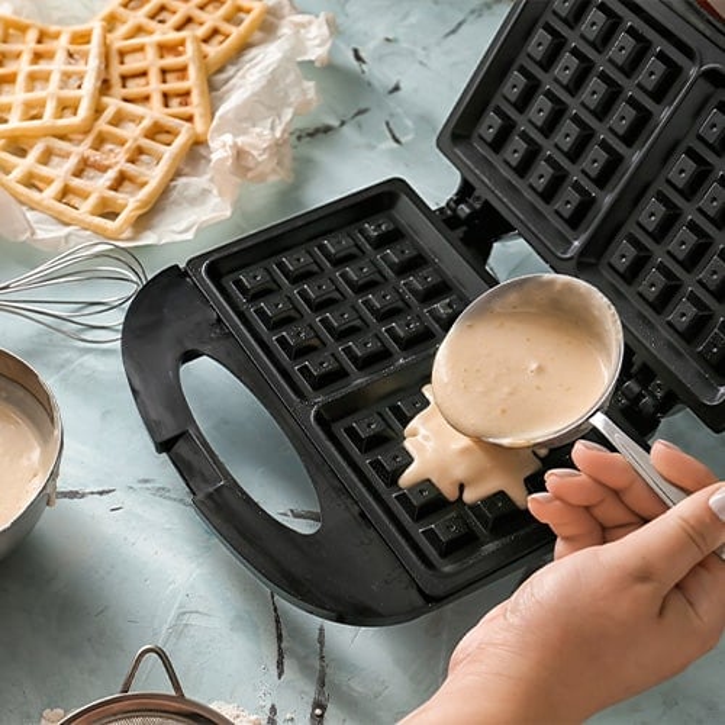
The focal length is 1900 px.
Let me know the depth of the waffle iron handle at x=244, y=525. Reply in plain English. -> Close to 98.3 centimetres.
Between the golden waffle at x=163, y=77 and the point at x=163, y=428, what's closest to the camera? Reply in plain English. -> I'd say the point at x=163, y=428.
What's the distance between the golden waffle at x=163, y=77 and the waffle iron handle at x=244, y=525? Reply in plain English. -> They're about 40.8 centimetres apart.
Nearer to camera: the point at x=73, y=615, or the point at x=645, y=596? Reply in plain English. -> The point at x=645, y=596 is in front.
So how far away from us is the point at x=606, y=22 in this picture? Reply in plain English. -> Somewhere near 105.7 centimetres.
